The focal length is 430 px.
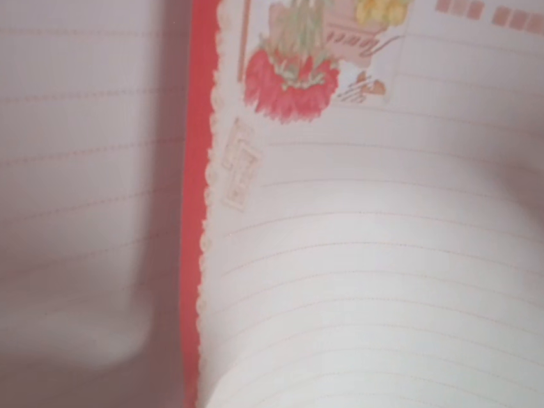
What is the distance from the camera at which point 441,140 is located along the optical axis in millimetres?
118

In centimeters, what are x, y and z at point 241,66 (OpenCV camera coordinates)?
(-0.7, -2.6, 8.7)

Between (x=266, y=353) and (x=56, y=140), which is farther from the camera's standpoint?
(x=266, y=353)

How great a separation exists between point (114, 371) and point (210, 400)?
0.030m

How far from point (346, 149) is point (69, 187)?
0.219 ft

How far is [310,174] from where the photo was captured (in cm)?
10.6

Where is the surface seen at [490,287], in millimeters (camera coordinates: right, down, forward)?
(61, 22, 131)

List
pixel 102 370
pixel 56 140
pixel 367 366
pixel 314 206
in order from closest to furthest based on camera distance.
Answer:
pixel 56 140 < pixel 102 370 < pixel 314 206 < pixel 367 366

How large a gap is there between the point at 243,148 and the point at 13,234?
0.048 meters

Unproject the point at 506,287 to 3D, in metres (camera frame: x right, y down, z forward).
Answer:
(0.064, 0.022, 0.130)

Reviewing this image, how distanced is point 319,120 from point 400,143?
0.085ft

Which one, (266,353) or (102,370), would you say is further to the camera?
(266,353)

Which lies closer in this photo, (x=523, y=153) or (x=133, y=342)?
(x=133, y=342)

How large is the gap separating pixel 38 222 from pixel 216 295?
0.152 feet

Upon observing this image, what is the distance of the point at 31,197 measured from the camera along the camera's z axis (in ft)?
0.225

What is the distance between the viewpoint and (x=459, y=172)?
0.395 feet

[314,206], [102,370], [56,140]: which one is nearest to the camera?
[56,140]

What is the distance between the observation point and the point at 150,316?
9.4cm

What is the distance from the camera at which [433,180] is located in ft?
0.398

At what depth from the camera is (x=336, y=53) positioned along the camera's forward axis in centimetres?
10.1

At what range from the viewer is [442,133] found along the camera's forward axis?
11.7 cm

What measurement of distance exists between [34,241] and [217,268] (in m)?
0.043

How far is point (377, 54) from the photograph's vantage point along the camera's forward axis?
0.107 metres
